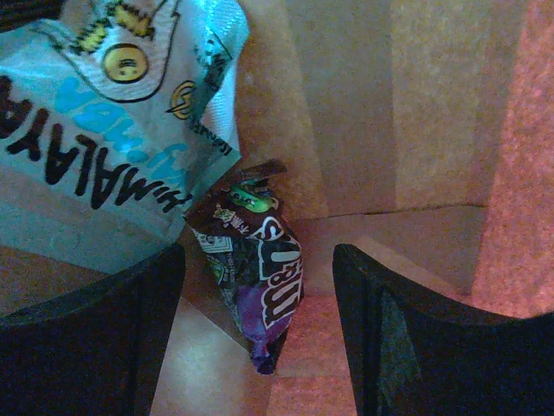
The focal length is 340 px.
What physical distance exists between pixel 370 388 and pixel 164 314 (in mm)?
73

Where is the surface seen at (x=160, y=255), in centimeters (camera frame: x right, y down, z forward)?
(-4.2, 1.6, 12.2)

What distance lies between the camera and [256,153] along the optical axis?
164 millimetres

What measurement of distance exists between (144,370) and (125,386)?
0.046 ft

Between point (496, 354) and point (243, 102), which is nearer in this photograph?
point (496, 354)

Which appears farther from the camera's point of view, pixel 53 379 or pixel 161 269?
pixel 161 269

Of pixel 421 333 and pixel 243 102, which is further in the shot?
pixel 243 102

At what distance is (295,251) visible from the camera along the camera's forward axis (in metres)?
0.151

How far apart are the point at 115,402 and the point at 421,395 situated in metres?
0.072

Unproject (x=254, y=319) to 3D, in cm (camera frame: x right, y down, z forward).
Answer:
(-1.1, 5.0, 15.7)

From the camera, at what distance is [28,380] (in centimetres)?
5.5

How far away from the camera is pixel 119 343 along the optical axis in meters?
0.085

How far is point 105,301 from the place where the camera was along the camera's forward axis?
8.1 centimetres

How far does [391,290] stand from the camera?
0.290 ft

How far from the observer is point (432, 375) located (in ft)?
0.212

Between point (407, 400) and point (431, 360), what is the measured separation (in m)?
0.021

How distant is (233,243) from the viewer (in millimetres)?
142

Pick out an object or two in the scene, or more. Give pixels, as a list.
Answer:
- paper bag [415, 104]
- light-blue packet [95, 147]
- purple packet [264, 295]
